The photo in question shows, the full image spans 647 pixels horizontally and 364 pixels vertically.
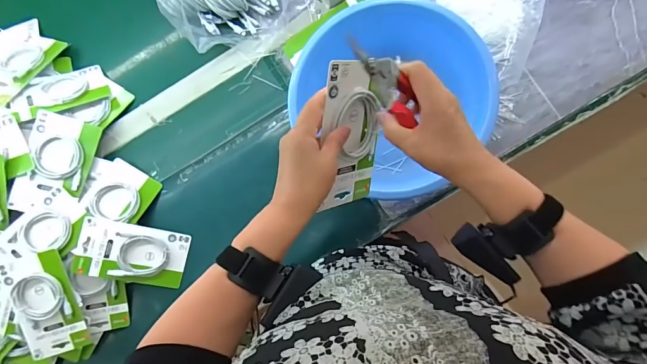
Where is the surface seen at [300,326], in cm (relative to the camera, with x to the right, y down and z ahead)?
(-1.6, 10.4, 26.8)

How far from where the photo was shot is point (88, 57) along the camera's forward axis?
823mm

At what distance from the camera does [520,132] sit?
64.2 cm

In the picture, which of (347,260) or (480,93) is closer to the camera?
(347,260)

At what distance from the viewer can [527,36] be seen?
62.8 cm

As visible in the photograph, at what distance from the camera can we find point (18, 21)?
2.697ft

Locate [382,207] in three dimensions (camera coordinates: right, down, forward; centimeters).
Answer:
(10.8, 4.6, 66.8)

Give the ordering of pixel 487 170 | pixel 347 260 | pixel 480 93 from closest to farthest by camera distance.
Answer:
pixel 487 170, pixel 347 260, pixel 480 93

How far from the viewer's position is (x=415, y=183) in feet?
2.119

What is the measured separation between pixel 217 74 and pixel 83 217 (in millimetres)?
358

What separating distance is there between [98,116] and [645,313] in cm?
86.1

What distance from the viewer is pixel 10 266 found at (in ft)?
2.152

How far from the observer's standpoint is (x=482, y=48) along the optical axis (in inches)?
21.03

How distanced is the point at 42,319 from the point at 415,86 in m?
0.733

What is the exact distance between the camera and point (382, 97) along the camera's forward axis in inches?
13.65

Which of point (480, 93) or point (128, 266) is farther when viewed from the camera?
point (128, 266)

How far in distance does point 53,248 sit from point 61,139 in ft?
0.649

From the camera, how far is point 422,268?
1.400 ft

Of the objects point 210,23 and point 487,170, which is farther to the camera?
point 210,23

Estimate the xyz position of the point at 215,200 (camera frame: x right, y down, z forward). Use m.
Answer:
(-0.206, 0.036, 0.723)

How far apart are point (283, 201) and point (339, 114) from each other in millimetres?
121

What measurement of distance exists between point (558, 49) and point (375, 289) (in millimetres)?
592

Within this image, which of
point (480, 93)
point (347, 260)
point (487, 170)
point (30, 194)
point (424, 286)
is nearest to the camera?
point (424, 286)
